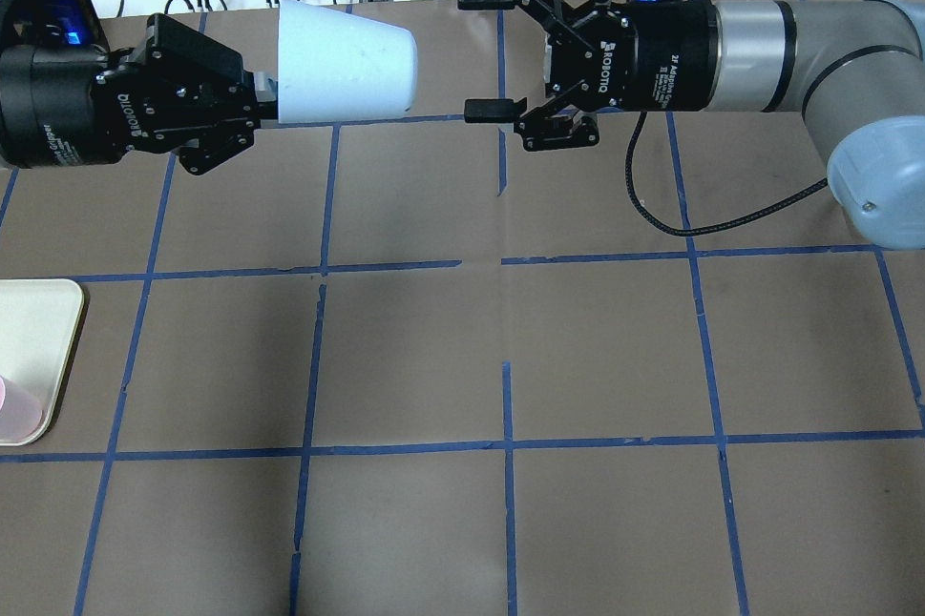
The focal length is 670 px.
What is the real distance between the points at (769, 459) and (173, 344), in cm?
74.6
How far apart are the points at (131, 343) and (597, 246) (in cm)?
62.1
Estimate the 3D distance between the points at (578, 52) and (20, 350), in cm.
82.7
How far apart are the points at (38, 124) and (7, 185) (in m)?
0.744
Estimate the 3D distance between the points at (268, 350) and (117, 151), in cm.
46.9
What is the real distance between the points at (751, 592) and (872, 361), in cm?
31.0
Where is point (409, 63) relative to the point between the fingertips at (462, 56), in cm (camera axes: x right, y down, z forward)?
-3.1, 2.2, -5.4
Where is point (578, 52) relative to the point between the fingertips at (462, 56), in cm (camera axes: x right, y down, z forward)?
7.9, 0.6, -2.7
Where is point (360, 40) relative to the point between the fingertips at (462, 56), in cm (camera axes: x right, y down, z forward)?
-6.1, 1.0, -6.2
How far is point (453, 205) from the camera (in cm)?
92.5
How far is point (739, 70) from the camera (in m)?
0.440
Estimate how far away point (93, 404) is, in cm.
83.2
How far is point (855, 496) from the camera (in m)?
0.744
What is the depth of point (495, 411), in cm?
80.2
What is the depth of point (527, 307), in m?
0.855
